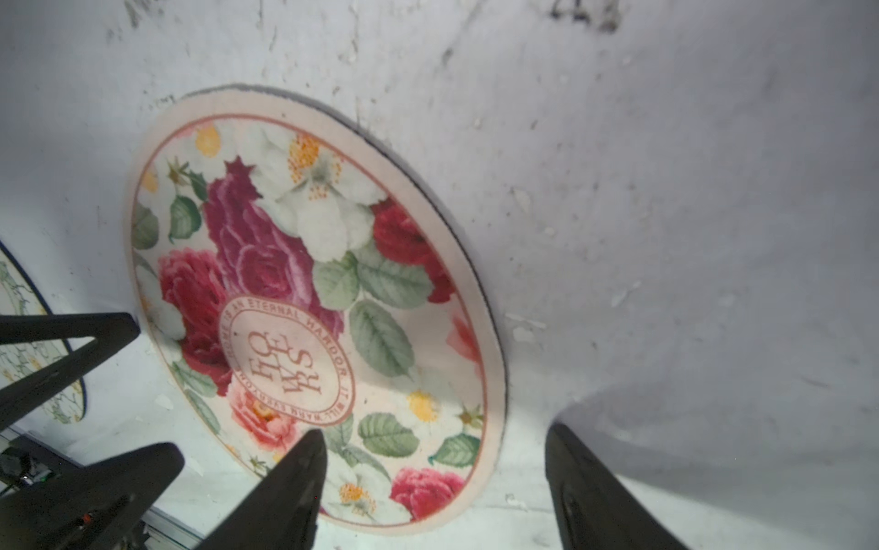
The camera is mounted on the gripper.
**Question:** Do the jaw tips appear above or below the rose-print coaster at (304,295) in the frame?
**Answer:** Below.

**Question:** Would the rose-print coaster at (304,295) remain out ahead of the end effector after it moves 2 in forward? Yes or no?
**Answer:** No.

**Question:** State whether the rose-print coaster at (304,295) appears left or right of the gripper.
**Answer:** Left.

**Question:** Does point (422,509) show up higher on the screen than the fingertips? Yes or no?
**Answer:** No.

